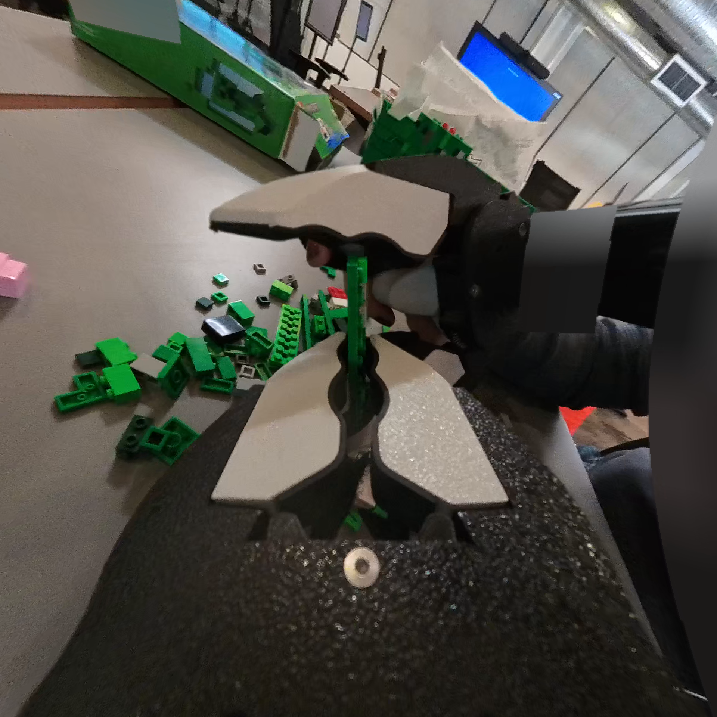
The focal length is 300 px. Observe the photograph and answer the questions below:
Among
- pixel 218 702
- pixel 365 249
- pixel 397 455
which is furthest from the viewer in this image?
pixel 365 249

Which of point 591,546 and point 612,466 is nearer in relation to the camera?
point 591,546

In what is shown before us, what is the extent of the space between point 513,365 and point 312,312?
0.202 m

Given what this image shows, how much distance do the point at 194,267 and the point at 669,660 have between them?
0.428 meters

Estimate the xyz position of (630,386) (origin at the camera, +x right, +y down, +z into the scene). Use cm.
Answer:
(26.8, 2.7, 29.6)

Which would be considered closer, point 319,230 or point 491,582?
point 491,582

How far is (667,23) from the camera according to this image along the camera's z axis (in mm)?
3508

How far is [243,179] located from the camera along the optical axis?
0.344m

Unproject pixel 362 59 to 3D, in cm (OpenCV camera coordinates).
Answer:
(5.5, -463.0, 465.4)

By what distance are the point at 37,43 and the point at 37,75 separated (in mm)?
86

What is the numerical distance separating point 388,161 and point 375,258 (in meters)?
0.039

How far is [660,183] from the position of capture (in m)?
4.840

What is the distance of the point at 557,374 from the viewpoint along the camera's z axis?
0.971ft

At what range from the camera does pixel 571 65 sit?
458.8 centimetres

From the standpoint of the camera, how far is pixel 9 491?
0.106 metres

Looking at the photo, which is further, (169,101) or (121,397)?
(169,101)

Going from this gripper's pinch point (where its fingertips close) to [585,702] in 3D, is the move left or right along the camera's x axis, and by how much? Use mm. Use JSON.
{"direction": "right", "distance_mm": 28}

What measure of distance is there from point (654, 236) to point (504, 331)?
67 mm

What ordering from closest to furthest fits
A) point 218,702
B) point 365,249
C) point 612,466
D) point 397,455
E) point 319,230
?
point 218,702 → point 397,455 → point 319,230 → point 365,249 → point 612,466

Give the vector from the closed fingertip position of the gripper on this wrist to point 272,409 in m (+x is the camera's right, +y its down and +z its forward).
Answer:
(-0.025, 0.024, -0.058)

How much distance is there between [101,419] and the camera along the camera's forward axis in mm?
132

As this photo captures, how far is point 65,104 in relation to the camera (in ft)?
0.881

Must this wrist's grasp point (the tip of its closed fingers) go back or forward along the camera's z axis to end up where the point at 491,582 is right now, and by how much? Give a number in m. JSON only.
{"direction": "back", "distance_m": 0.096}

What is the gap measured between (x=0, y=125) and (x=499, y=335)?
367 millimetres

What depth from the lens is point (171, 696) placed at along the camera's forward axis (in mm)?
38

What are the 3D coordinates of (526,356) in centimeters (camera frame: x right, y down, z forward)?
(16.0, -0.2, 28.6)

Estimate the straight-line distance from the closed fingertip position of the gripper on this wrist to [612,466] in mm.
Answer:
388
